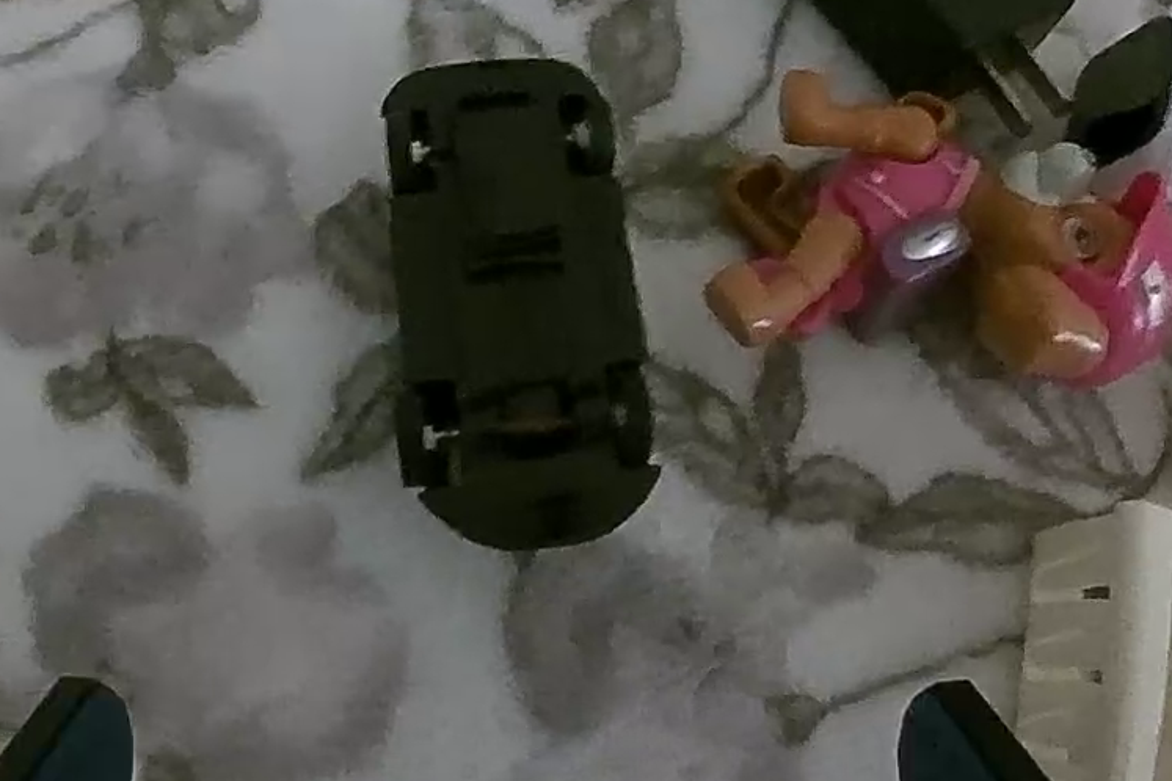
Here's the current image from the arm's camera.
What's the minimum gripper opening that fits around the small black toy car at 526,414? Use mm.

33

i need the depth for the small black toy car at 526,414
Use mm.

128

